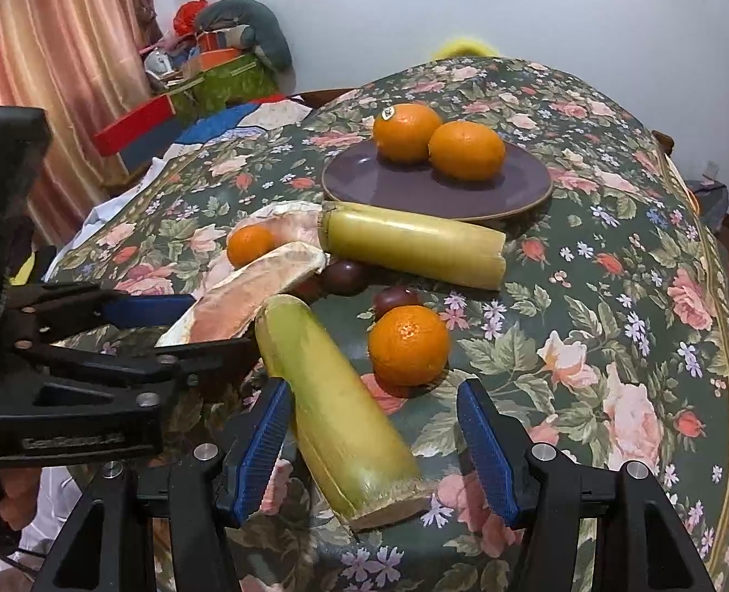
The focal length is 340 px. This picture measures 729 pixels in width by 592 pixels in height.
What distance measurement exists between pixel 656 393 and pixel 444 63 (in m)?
0.654

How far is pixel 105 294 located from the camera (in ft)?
0.465

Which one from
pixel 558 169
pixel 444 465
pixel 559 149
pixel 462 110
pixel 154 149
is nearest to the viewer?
pixel 444 465

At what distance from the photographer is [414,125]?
0.267m

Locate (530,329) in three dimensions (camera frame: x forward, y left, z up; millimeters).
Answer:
(165, -88, -17)

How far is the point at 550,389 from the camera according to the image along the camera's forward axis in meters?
0.138

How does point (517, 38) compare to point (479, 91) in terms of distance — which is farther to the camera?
point (517, 38)

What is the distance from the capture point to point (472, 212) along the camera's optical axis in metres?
0.233

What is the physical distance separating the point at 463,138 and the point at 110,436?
28.0cm

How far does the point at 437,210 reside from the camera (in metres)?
0.240

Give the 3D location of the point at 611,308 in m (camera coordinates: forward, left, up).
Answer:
(0.165, -0.148, -0.007)

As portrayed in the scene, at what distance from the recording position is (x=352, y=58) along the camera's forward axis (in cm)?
131.4

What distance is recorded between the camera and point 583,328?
0.521 ft

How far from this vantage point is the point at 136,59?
44.98 inches

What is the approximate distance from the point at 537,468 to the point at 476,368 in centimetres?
9.0

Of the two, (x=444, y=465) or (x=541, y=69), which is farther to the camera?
(x=541, y=69)

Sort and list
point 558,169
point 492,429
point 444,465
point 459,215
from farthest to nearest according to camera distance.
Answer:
1. point 558,169
2. point 459,215
3. point 444,465
4. point 492,429

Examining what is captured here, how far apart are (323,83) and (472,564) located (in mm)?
1835

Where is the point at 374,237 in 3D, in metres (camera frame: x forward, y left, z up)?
(0.182, -0.005, 0.032)

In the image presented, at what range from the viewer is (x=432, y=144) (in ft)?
0.838

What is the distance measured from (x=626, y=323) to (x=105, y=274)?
15.78 inches

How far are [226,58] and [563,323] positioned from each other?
1.733 meters

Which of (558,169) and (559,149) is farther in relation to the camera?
(559,149)
